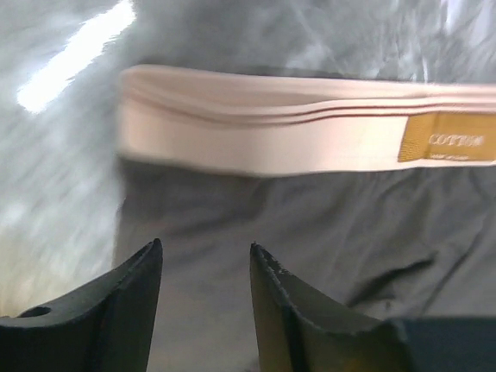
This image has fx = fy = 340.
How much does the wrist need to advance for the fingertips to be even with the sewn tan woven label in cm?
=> around 5.4 cm
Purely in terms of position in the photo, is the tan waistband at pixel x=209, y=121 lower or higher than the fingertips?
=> higher
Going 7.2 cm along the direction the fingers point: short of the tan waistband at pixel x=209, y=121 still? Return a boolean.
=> false
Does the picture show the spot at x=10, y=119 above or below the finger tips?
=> above
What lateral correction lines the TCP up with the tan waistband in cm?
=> 0.1 cm to the right
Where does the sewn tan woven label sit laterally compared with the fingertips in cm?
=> 11.4 cm to the right
